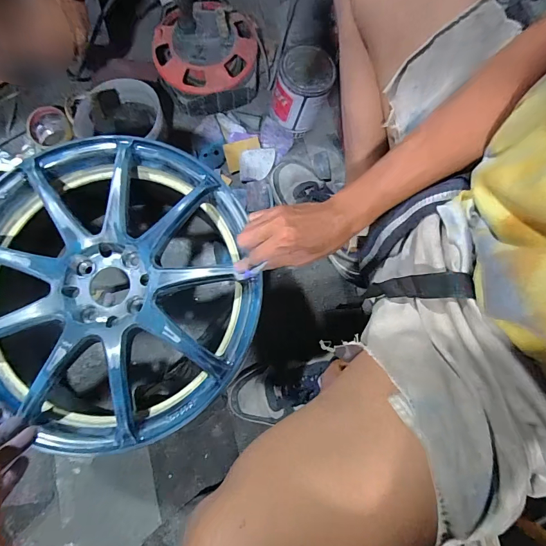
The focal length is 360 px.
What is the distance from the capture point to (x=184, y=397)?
459mm

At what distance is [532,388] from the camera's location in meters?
0.311

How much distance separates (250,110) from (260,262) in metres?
0.455

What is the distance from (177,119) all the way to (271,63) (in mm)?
232

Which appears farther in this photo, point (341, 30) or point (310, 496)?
point (341, 30)

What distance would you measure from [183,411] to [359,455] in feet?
0.830

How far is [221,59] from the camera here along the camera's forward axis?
2.261ft

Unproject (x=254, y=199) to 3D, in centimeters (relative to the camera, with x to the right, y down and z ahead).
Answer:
(-3.9, -14.7, 72.7)

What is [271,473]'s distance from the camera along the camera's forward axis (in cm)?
25.2

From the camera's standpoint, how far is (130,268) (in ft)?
1.709

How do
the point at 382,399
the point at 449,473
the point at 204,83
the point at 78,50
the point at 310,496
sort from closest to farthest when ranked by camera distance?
the point at 310,496 < the point at 449,473 < the point at 382,399 < the point at 78,50 < the point at 204,83

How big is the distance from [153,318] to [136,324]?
0.025 m

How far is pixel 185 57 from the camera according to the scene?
676mm

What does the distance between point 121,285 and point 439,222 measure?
537 millimetres

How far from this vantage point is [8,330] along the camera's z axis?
1.505 feet

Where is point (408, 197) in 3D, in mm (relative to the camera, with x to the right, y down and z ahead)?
(150, -83, 415)

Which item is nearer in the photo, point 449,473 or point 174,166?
point 449,473

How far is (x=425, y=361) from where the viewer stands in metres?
0.350

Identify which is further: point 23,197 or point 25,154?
point 25,154

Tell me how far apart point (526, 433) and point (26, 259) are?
1.965 ft

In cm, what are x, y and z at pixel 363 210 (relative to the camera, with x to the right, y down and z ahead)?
(10.3, -7.1, 42.6)

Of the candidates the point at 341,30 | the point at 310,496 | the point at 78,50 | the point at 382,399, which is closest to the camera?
the point at 310,496

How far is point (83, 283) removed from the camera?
0.508m
